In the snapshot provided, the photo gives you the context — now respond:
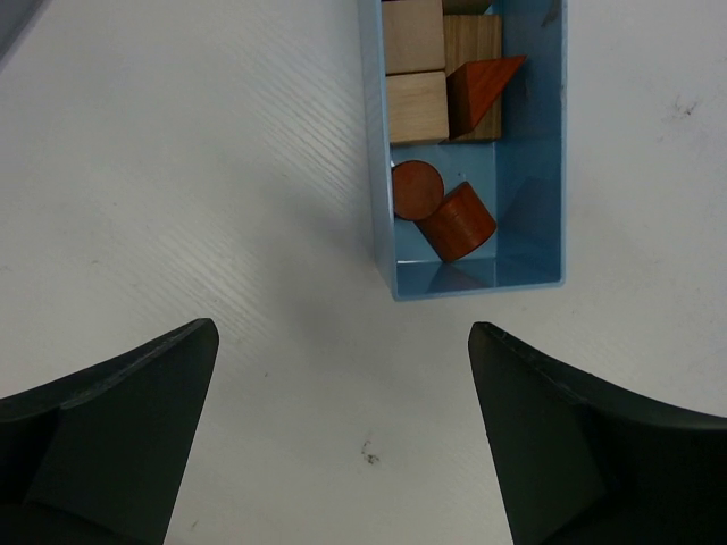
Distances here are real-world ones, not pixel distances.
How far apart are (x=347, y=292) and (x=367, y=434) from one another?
0.295 ft

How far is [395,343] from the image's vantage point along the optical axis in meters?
0.26

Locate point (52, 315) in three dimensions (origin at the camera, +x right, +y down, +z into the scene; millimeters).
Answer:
(-169, 20, 243)

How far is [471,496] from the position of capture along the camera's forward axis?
0.28m

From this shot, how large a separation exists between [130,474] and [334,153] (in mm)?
185

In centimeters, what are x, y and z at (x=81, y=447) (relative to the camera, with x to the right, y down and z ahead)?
(-4.9, 3.0, 7.8)

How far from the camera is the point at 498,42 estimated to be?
0.23 meters

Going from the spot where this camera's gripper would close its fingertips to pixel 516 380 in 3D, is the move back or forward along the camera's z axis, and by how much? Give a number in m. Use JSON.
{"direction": "back", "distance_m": 0.043}

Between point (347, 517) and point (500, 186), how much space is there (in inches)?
8.78

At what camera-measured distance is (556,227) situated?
0.19m

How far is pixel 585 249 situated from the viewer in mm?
261

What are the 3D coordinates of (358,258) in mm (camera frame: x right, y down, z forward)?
(0, -12, 251)

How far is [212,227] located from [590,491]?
0.21 meters

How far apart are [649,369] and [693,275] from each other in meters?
0.06

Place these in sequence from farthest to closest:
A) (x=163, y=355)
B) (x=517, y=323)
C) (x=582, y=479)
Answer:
(x=517, y=323) → (x=163, y=355) → (x=582, y=479)

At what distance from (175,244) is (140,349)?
139mm

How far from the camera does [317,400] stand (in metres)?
0.27

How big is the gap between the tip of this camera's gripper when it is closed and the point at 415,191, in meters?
0.10

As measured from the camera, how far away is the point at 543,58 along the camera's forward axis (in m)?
0.19

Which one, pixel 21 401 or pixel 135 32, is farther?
pixel 135 32

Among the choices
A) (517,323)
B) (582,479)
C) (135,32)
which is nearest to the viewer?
(582,479)

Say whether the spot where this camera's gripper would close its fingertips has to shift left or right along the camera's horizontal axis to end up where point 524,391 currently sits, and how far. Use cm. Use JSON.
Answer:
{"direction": "right", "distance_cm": 4.3}

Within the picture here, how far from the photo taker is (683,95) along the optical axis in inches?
9.83

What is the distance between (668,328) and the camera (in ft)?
0.90

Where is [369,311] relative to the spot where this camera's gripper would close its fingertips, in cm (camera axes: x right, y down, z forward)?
(1.2, 0.2, 10.8)

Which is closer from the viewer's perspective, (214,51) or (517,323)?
(214,51)

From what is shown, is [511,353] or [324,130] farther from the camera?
[324,130]
